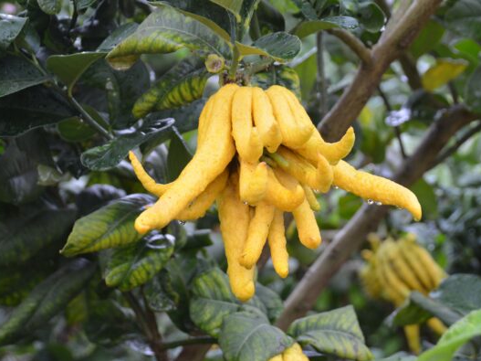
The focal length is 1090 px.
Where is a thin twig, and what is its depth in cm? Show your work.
Pixel: (321, 74)
Opposite edges: (318, 32), (323, 113)
Apparent size = √((323 − 318)² + (113 − 32)²) = 81 px
Actual size ≈ 6.7 cm
Depth = focal length × actual size / apparent size = 1090 × 6.7 / 81 = 90.2 cm
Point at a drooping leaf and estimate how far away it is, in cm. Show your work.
Pixel: (166, 37)
Opposite edges: (108, 54), (213, 31)
Apparent size = √((213 − 108)² + (54 − 31)²) = 107 px
Actual size ≈ 6.3 cm
Depth = focal length × actual size / apparent size = 1090 × 6.3 / 107 = 64.2 cm
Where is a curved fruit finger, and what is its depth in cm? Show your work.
Pixel: (235, 239)
Opposite edges: (230, 178), (243, 300)
Apparent size = √((243 − 230)² + (300 − 178)²) = 123 px
Actual size ≈ 6.9 cm
Depth = focal length × actual size / apparent size = 1090 × 6.9 / 123 = 61.1 cm
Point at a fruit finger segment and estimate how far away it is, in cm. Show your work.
Pixel: (196, 166)
Opposite edges: (145, 232), (236, 86)
Apparent size = √((236 − 145)² + (232 − 86)²) = 172 px
Actual size ≈ 9.3 cm
Depth = focal length × actual size / apparent size = 1090 × 9.3 / 172 = 58.9 cm
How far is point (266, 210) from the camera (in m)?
0.604
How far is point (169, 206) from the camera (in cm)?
56.9
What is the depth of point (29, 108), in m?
0.746
